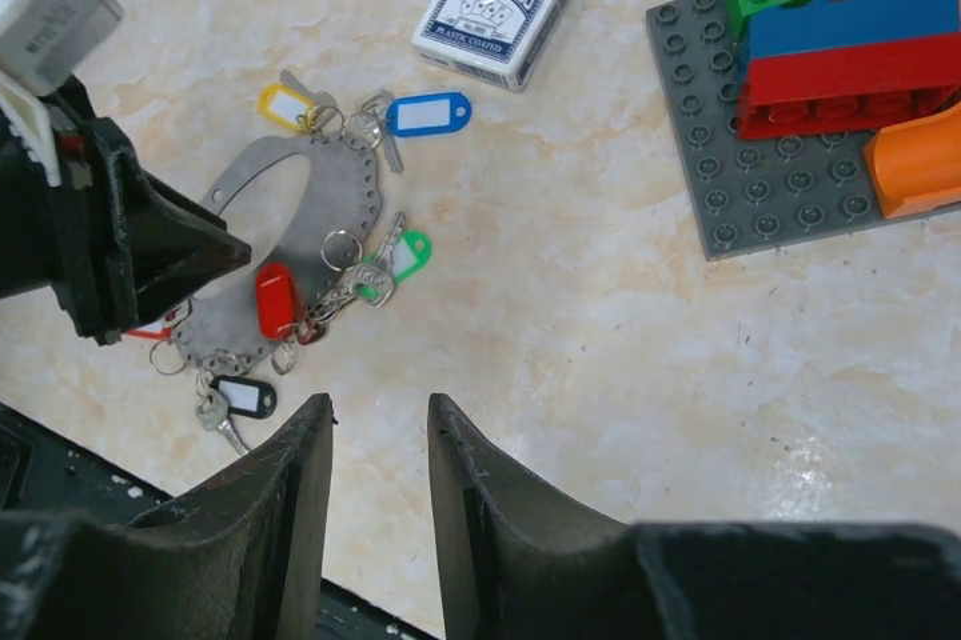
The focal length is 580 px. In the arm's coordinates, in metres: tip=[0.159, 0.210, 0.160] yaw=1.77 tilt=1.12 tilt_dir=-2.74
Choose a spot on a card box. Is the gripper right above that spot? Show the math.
Card box: pixel (486, 30)
Going straight down, the gripper lands at: (503, 425)
Error right in the picture ~ 0.005 m (measured in the arm's xy plane; from this camera angle, the point appears left of the landing spot)
Error up in the picture ~ 0.199 m
Picture right, in the arm's axes = (cos(yaw), sin(yaw)) = (cos(1.77), sin(1.77)) = (-0.198, 0.980)
Picture up, in the arm's axes = (-sin(yaw), cos(yaw)) = (-0.980, -0.198)
Move = error right * picture right + error up * picture up = 0.005 * (-0.198, 0.980) + 0.199 * (-0.980, -0.198) = (-0.196, -0.035) m
New position = tip + move = (0.159, 0.210) + (-0.196, -0.035) = (-0.037, 0.175) m
Distance to move = sqrt((-0.196)**2 + (-0.035)**2) = 0.199 m
Lined up (within 0.02 m)? 0.199 >= 0.02, so no
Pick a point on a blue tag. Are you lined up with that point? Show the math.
Blue tag: pixel (426, 114)
Going straight down, the gripper lands at: (503, 425)
Error right in the picture ~ -0.034 m
Error up in the picture ~ 0.170 m
Picture right, in the arm's axes = (cos(yaw), sin(yaw)) = (cos(1.77), sin(1.77)) = (-0.198, 0.980)
Picture up, in the arm's axes = (-sin(yaw), cos(yaw)) = (-0.980, -0.198)
Move = error right * picture right + error up * picture up = -0.034 * (-0.198, 0.980) + 0.170 * (-0.980, -0.198) = (-0.160, -0.067) m
New position = tip + move = (0.159, 0.210) + (-0.160, -0.067) = (-0.001, 0.143) m
Distance to move = sqrt((-0.160)**2 + (-0.067)**2) = 0.173 m
Lined up (within 0.02 m)? 0.173 >= 0.02, so no
